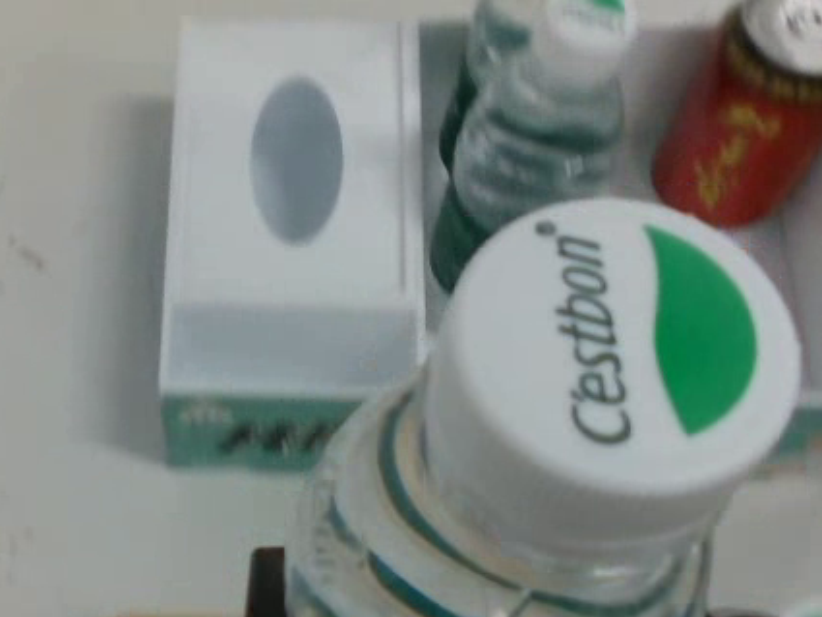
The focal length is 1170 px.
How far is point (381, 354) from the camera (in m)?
0.50
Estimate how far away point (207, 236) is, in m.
0.48
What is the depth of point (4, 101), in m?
0.61
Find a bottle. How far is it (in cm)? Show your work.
Position in the image: (544, 126)
Edges: (464, 126), (612, 167)
Span in pixels = √((612 - 464)² + (167 - 126)²) = 154 px
True span ≈ 5.7 cm
Distance from the camera = focal length × true span / span in pixels = 1170 × 5.7 / 154 = 43.3 cm
